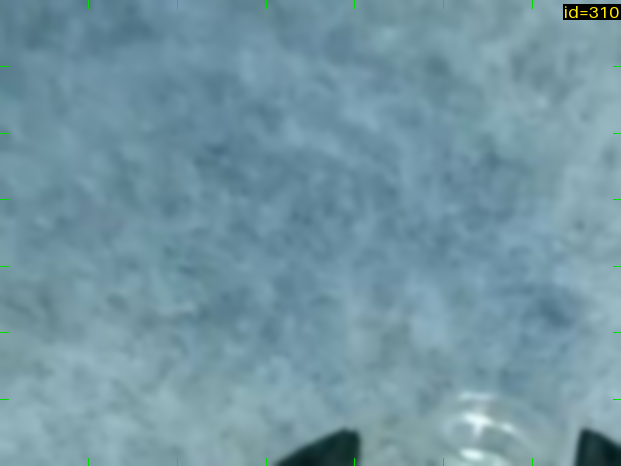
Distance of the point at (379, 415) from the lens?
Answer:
13.0 centimeters.
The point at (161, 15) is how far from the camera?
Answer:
Maybe 11.4 centimeters.
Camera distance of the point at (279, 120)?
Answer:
Roughly 11.6 centimeters from the viewpoint.
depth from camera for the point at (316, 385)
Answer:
I'd estimate 13.0 centimeters.
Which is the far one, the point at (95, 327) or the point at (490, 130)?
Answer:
The point at (95, 327) is deeper.
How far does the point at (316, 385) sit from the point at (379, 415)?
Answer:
Around 1.1 centimeters, point to point.
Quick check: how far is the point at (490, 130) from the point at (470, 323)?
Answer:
Just about 3.0 centimeters.
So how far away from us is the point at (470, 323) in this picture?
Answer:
It's 12.1 centimeters away.
